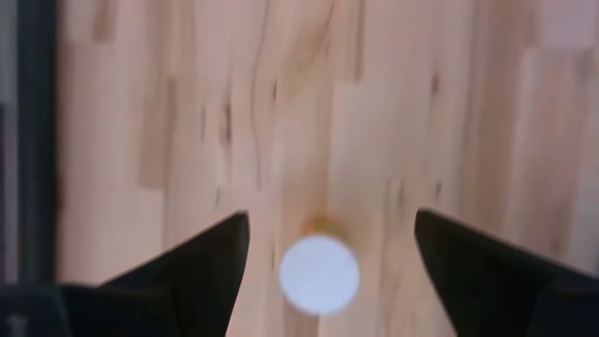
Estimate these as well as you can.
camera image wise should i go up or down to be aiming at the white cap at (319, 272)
down
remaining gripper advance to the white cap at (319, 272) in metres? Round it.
about 0.04 m
